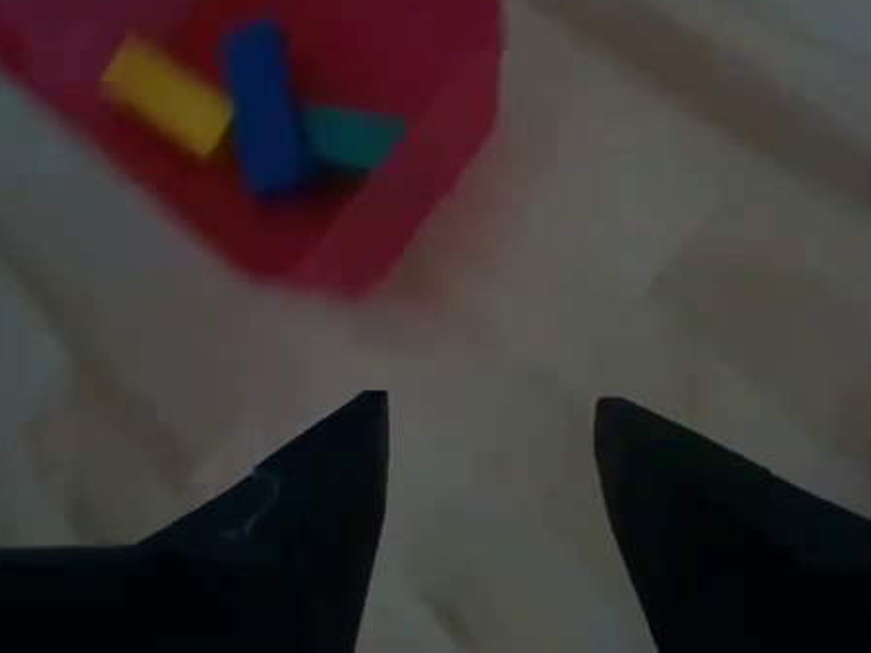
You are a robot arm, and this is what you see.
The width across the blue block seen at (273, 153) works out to 2.6 cm.
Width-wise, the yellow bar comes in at 2.8 cm.
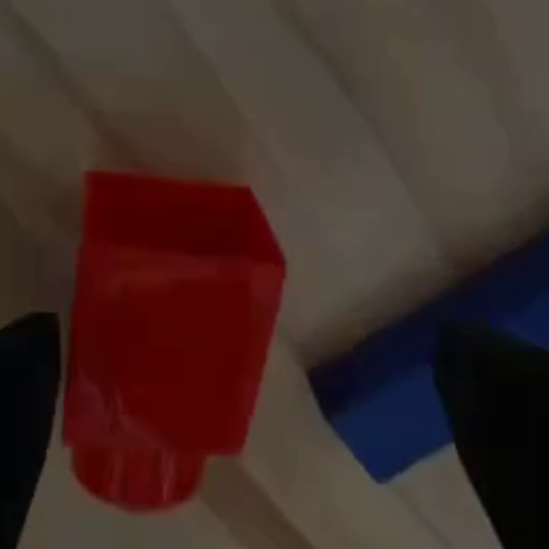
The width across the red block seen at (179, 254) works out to 3.1 cm.
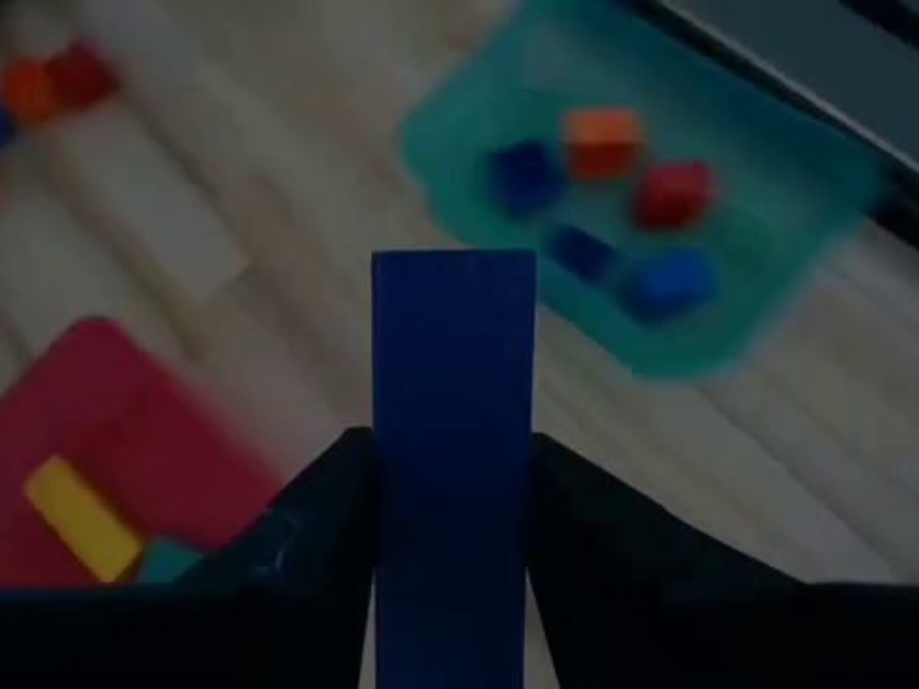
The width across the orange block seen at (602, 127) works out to 3.9 cm.
